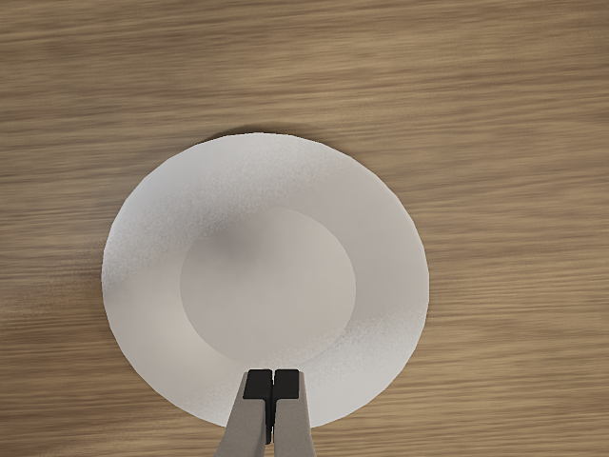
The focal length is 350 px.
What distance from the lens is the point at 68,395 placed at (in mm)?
262

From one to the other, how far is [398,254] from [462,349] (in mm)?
96

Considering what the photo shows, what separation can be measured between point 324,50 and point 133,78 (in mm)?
111

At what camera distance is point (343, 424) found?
10.57 inches

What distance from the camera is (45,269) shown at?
0.771ft

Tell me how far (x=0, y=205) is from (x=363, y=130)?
234 mm

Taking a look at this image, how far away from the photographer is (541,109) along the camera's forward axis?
8.12 inches

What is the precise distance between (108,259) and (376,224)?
165mm

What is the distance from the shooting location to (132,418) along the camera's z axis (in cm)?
26.8

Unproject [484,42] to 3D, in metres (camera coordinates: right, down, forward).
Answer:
(0.102, -0.105, 0.197)

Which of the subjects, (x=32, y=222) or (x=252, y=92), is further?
(x=32, y=222)

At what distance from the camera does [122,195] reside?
0.725 ft

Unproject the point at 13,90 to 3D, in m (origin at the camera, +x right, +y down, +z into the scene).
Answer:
(-0.170, -0.081, 0.205)

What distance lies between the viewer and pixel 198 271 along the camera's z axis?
231mm

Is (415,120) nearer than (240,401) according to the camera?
No

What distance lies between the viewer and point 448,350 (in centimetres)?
25.1

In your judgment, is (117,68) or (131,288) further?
(131,288)
